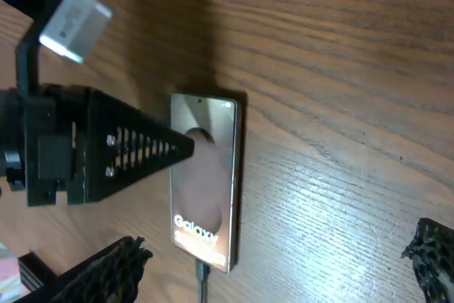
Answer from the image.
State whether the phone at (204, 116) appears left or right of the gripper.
Left.

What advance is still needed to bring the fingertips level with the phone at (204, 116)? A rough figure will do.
15 cm.

